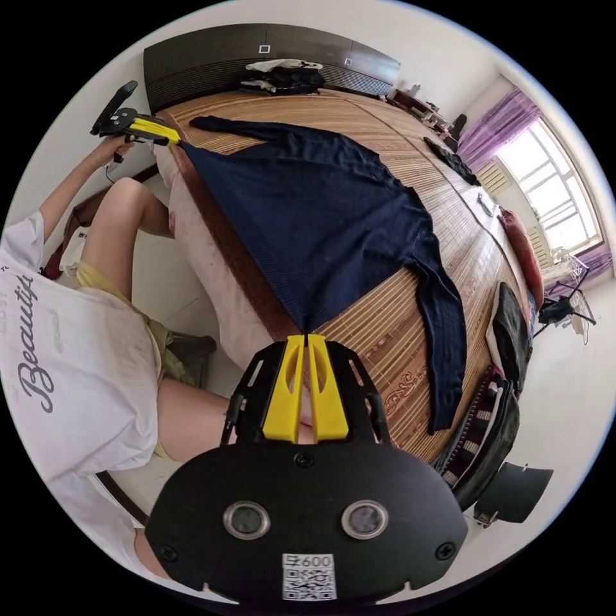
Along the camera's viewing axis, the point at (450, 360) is 37 cm out.
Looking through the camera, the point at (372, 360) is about 36 cm away.
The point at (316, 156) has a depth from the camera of 44 cm.
